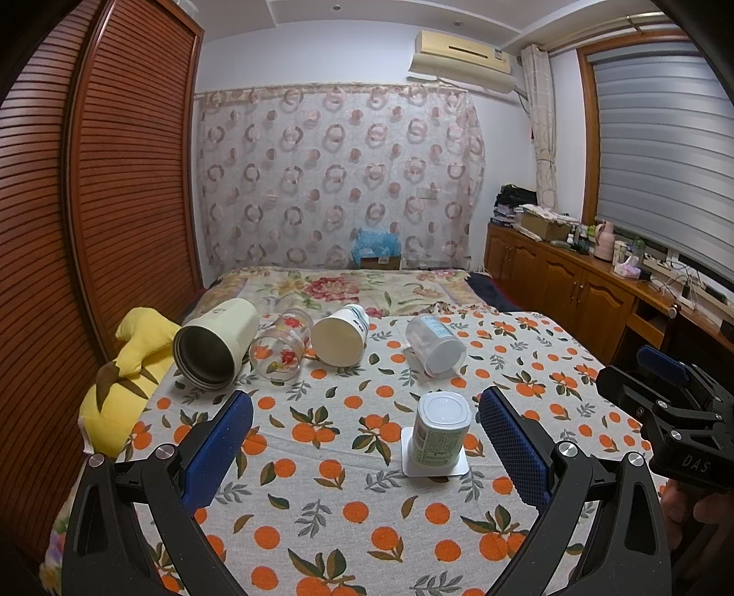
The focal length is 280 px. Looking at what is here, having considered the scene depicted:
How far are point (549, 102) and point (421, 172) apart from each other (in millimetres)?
1301

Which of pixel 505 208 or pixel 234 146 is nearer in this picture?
pixel 234 146

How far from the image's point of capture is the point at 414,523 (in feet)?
0.581

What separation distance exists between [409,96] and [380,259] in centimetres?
135.6

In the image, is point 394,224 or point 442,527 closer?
point 442,527

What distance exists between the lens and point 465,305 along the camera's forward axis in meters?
1.205

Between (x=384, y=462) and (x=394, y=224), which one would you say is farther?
(x=394, y=224)

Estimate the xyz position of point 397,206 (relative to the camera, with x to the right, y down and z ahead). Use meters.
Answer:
(0.238, -0.823, 2.103)

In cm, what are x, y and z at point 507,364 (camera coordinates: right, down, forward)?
(20.6, 7.7, 37.2)

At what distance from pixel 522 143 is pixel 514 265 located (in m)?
1.179

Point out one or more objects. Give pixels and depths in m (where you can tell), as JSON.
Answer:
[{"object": "clear plastic cup", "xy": [435, 344]}, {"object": "floral blanket", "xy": [349, 284], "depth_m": 1.382}, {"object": "yellow plush toy", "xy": [124, 381]}, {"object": "flowered glass", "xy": [280, 351]}, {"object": "cream metal tumbler", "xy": [216, 343]}, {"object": "green-labelled plastic cup", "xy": [442, 431], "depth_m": 0.202}]

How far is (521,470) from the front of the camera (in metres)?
0.069

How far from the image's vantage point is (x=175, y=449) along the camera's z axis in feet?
0.203

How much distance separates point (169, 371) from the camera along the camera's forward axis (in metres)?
0.327

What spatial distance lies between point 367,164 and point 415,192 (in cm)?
43.2

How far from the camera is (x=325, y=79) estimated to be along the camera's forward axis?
160.2cm

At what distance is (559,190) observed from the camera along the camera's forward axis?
171.9 cm

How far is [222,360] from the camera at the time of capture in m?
0.342
